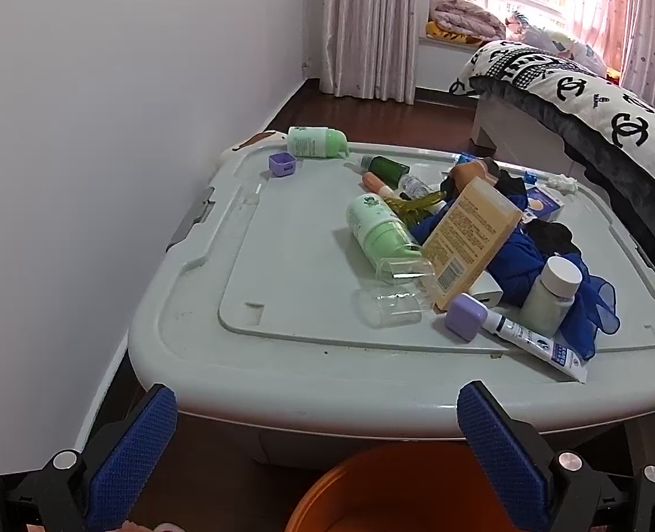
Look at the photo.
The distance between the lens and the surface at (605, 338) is 27 centimetres.
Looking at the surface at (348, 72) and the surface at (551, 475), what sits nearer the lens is the surface at (551, 475).
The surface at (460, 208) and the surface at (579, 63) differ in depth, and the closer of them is the surface at (460, 208).
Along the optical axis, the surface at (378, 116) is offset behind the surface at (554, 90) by 112 centimetres.
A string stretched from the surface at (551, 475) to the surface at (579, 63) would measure 275 centimetres.
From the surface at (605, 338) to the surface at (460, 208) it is 21 centimetres.
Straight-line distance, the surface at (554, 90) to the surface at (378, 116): 122 centimetres.
